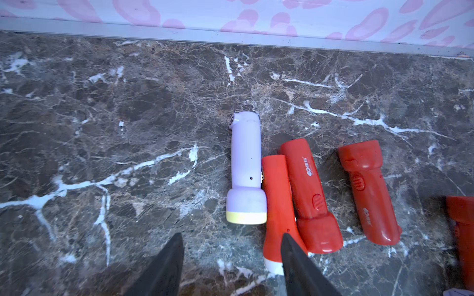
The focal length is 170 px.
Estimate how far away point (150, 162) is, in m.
0.204
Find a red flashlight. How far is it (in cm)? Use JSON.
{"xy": [318, 227], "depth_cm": 18.0}
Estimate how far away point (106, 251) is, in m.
0.180
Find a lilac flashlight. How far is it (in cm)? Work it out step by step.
Location: (246, 195)
Edge pixels: (246, 111), (246, 224)
Size in the image = 224 - 111 = 113 px
Real size ≈ 11.7 cm
Distance = focal length × real size / size in the image = 170 × 11.7 / 113 = 17.6 cm
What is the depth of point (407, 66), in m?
0.298
